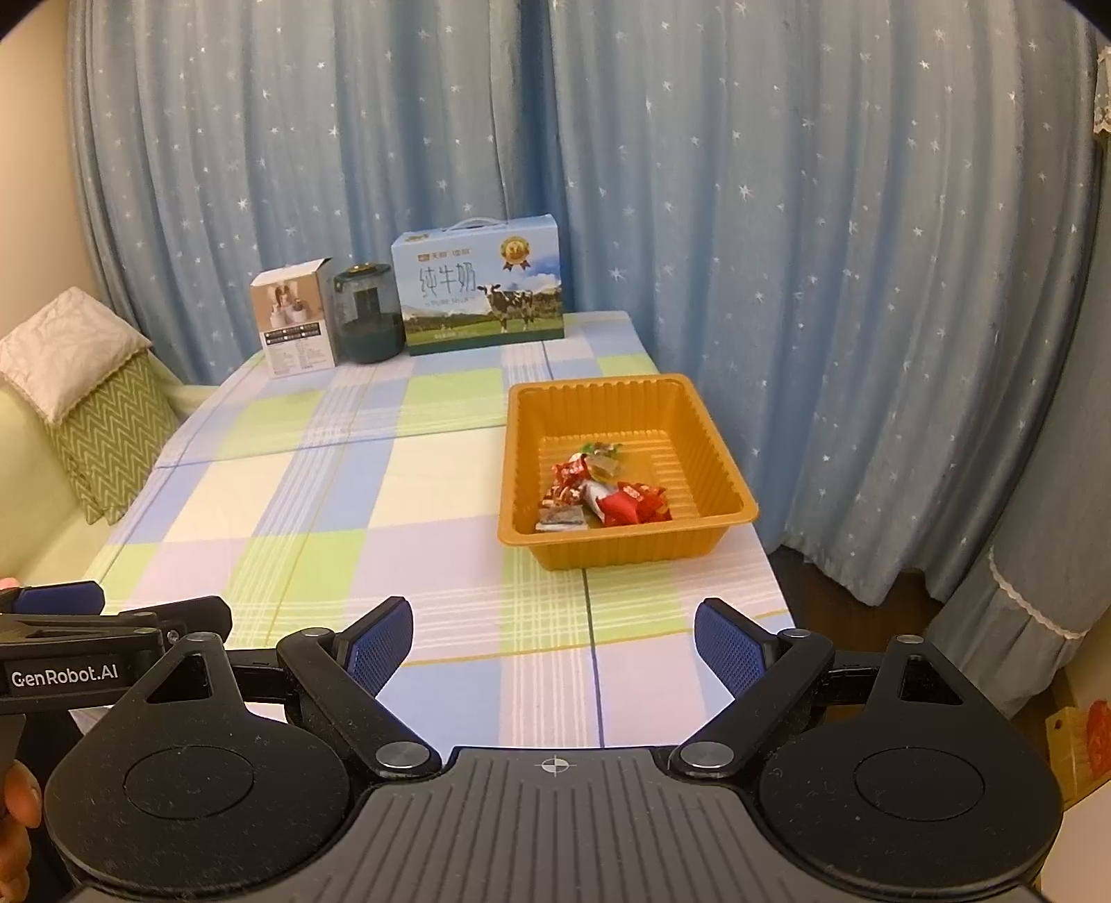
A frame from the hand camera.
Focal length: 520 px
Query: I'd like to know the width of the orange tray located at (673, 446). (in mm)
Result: 216
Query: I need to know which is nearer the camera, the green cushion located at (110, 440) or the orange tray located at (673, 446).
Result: orange tray
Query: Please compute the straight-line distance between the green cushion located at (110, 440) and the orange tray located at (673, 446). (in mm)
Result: 1427
